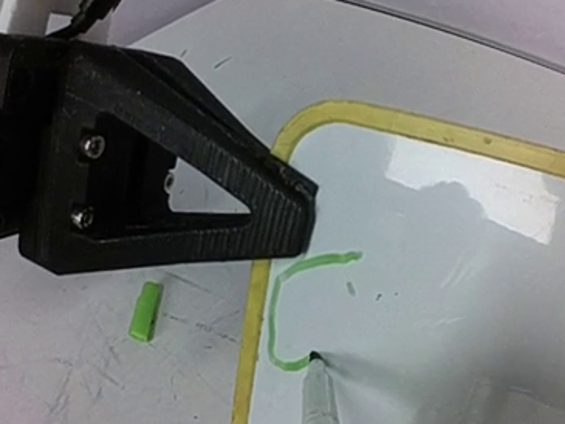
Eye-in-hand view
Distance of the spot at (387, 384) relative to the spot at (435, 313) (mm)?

Straight line: 25 mm.

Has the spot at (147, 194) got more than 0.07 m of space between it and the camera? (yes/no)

Yes

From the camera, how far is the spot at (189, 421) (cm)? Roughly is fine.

It's 28 cm away.

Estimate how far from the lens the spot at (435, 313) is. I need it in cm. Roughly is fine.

That's 12 cm.

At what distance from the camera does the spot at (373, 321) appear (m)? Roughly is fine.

Maybe 0.13 m.

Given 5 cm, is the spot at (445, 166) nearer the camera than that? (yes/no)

No

